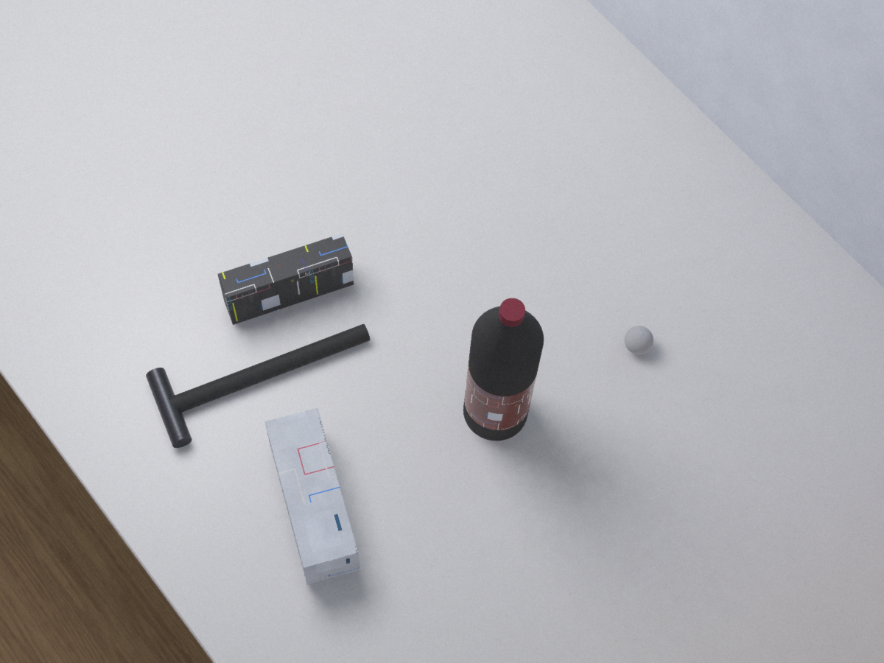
The bottle at (502, 370) sits 171 cm from the camera.
The hammer at (240, 380) lies at roughly 192 cm from the camera.
The range from the camera to the box at (286, 278) is 193 cm.
The camera sees pixel (191, 407) at a depth of 192 cm.
Pixel (159, 411) has a depth from the camera of 191 cm.
